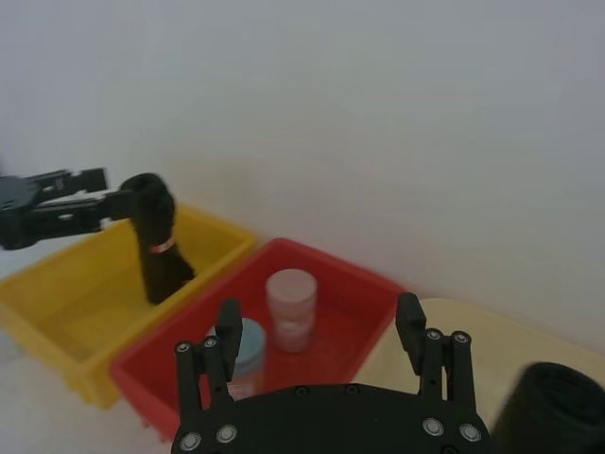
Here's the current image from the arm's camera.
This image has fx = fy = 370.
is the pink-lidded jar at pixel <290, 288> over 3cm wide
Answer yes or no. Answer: Yes
